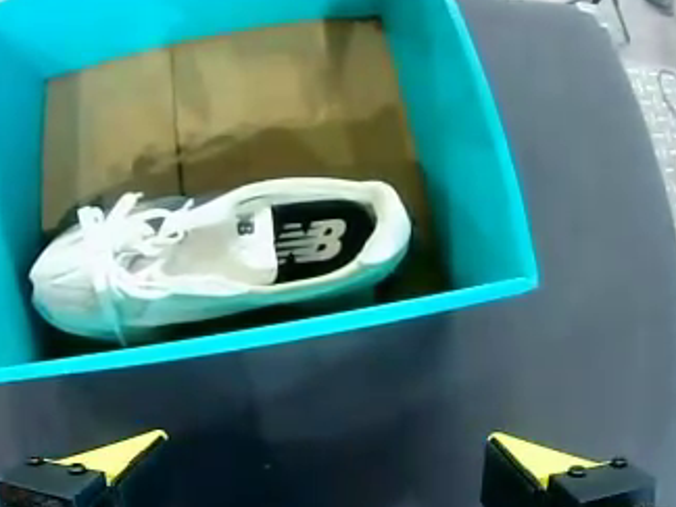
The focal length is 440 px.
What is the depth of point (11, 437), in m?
0.33
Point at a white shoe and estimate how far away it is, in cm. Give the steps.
Location: (224, 257)
Opposite edges: (208, 197), (233, 315)
Span in pixels = √((233 − 208)² + (315 − 197)²) = 121 px
Actual span ≈ 7.6 cm
Distance = focal length × actual span / span in pixels = 440 × 7.6 / 121 = 27.6 cm
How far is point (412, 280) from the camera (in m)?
0.36
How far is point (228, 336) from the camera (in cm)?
21.6
